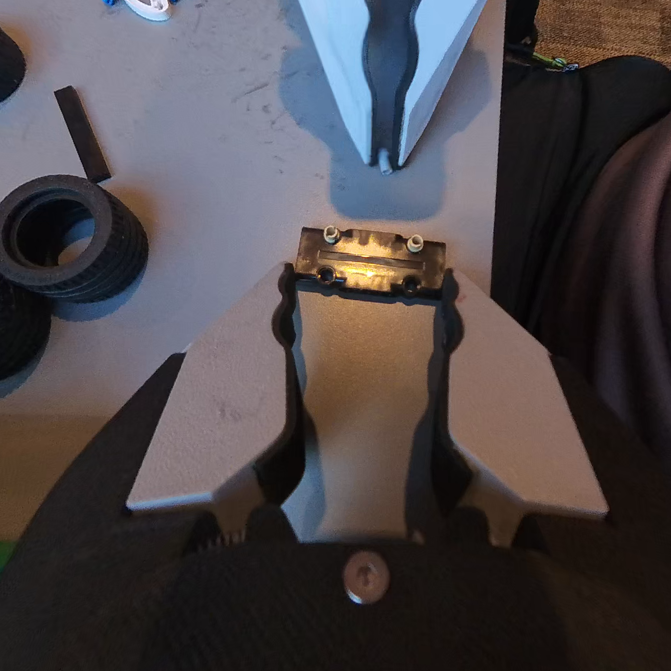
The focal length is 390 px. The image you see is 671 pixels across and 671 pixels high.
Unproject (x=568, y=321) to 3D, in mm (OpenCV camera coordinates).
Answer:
(130, -8, 203)

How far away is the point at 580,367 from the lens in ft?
0.622

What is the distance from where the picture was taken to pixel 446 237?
6.01 inches

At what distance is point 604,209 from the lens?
20.0cm

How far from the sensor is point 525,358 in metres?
0.087

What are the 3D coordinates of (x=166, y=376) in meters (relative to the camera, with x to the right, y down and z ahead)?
(-0.036, 0.008, 0.090)

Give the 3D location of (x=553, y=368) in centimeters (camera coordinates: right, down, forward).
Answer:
(5.0, 0.7, 8.4)

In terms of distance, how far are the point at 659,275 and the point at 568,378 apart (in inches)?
4.80

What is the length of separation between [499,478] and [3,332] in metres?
0.158

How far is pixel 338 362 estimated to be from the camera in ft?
0.486

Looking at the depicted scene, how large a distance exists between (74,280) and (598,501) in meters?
0.157

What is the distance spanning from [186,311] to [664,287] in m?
0.199

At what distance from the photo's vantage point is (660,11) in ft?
2.981

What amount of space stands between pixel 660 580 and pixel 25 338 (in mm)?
183

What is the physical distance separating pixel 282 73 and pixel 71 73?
9.4 centimetres

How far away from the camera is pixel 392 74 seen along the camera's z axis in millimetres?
166

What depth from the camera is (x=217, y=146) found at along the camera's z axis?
0.545 ft

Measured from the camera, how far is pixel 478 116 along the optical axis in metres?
0.160
